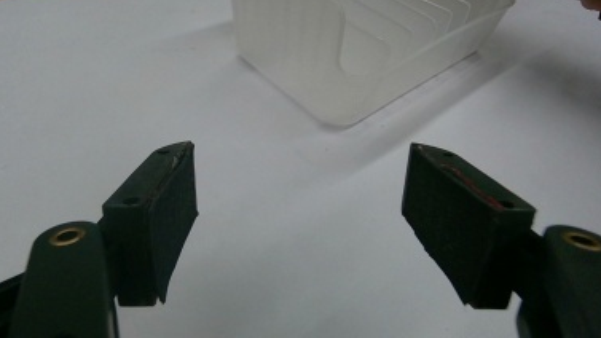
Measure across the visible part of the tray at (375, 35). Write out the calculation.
Real size ~ 21.3 cm
Edge pixels: (236, 41), (480, 41)
Apparent size = 480 - 236 = 244 px
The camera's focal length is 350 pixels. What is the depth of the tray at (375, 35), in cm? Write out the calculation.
Depth = focal length * real size / apparent size = 350 * 21.3 / 244 = 30.6 cm
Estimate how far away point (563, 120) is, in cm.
27.5
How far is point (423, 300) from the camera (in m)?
0.171
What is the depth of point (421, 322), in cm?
16.4
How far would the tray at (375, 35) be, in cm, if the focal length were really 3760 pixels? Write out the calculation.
Depth = focal length * real size / apparent size = 3760 * 21.3 / 244 = 328.2 cm
